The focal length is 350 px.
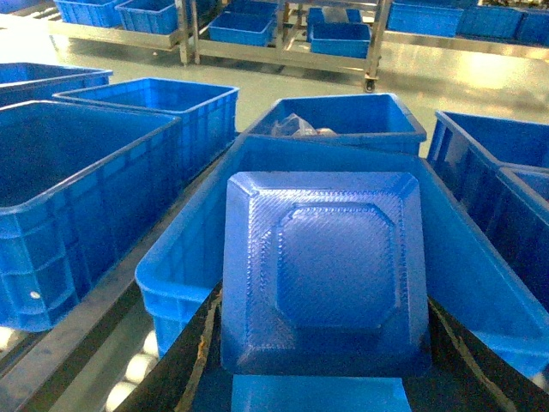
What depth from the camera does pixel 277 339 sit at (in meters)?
0.068

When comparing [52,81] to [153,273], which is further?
[52,81]

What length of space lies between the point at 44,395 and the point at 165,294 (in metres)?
0.201

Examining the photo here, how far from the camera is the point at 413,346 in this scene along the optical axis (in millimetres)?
70

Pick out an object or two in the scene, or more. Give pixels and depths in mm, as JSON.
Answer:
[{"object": "blue bin", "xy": [197, 223], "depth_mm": 371}]

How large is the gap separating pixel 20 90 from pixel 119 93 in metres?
0.230

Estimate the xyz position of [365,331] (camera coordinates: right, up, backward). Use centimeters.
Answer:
(1.7, -2.3, -6.9)

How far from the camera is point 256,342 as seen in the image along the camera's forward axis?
0.068 metres

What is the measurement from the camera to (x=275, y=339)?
6.8 centimetres

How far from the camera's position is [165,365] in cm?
6.3

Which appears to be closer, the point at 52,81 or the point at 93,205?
the point at 93,205

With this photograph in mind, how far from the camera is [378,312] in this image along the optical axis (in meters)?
0.069

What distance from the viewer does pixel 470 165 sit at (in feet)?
2.350

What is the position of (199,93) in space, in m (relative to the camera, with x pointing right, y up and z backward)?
(-0.256, 0.381, -1.086)

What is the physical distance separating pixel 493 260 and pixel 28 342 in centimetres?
52.6

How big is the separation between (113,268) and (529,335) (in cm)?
49.2

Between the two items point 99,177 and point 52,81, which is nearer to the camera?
point 99,177

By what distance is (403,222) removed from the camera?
0.071m
